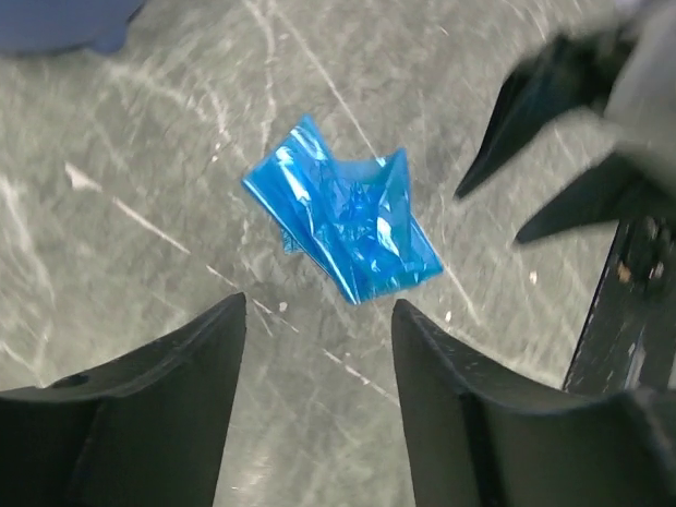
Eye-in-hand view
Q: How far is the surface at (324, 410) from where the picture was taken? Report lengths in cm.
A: 30.7 centimetres.
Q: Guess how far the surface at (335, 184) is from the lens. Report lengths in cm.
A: 33.7 centimetres.
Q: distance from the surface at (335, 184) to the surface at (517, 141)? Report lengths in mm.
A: 158 millimetres.
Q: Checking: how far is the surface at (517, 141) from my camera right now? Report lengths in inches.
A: 8.1 inches.
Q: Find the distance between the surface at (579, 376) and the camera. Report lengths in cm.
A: 39.7 centimetres.
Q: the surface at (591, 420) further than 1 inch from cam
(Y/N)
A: Y.
